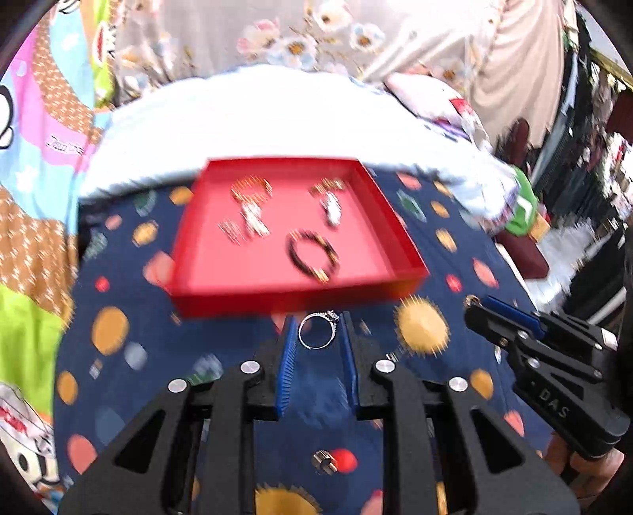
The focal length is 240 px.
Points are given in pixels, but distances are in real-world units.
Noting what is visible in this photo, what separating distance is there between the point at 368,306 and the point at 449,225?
0.240 m

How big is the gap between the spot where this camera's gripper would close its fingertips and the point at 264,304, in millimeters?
88

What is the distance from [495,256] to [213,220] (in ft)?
1.485

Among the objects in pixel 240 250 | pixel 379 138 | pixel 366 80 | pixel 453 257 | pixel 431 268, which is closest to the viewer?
pixel 240 250

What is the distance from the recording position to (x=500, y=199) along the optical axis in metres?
0.554

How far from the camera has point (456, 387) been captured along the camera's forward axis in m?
0.063

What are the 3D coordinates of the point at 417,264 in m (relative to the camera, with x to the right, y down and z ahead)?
(0.104, 0.007, 0.237)

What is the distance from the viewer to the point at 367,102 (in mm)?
804

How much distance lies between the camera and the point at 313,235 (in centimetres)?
29.8

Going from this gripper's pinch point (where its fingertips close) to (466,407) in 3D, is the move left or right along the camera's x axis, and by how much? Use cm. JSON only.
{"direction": "right", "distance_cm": 4.6}

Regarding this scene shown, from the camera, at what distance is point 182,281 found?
0.209 m

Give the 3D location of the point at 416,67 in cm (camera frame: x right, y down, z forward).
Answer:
(48.3, -91.3, 83.4)

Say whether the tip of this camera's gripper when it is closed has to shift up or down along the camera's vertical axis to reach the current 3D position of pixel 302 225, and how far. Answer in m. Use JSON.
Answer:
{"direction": "up", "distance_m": 0.077}

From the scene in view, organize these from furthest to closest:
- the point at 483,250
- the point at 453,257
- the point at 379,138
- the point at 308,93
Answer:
the point at 308,93 → the point at 379,138 → the point at 483,250 → the point at 453,257

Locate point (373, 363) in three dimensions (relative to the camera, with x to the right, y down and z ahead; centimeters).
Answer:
(2.0, 3.7, 7.9)

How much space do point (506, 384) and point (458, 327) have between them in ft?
0.335

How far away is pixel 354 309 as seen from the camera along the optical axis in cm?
24.1

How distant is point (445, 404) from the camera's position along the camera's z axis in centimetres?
6.0

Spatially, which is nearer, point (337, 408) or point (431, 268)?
point (337, 408)

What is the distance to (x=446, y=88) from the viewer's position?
30.34 inches

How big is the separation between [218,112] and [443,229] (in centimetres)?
57.7

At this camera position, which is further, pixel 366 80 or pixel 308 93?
pixel 366 80

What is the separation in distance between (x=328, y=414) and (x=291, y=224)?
22.8 centimetres

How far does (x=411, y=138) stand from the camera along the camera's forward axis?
56.8cm

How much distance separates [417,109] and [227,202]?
2.853 ft

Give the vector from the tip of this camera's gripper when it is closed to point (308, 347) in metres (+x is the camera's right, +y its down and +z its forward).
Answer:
(-0.007, 0.047, 0.080)
